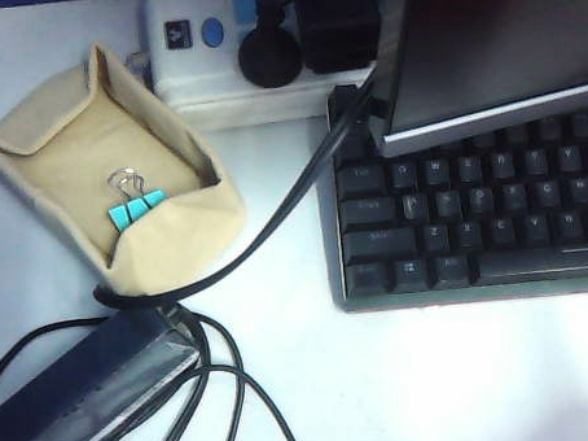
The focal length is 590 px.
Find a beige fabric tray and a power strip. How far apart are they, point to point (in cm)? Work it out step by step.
Beige fabric tray: pixel (91, 122), depth ~ 36.9 cm
Power strip: pixel (198, 18), depth ~ 36.5 cm
Difference in the image plane ~ 9.3 cm
Depth difference = 36.9 - 36.5 = 0.4 cm
Distance = sqrt(difference in the image plane**2 + depth difference**2) = sqrt(9.3**2 + 0.4**2) = 9.3 cm
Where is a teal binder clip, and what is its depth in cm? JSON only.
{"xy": [126, 213], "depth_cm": 34.5}
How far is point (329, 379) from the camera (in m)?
0.348
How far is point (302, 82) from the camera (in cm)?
35.7
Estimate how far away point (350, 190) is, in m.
0.339
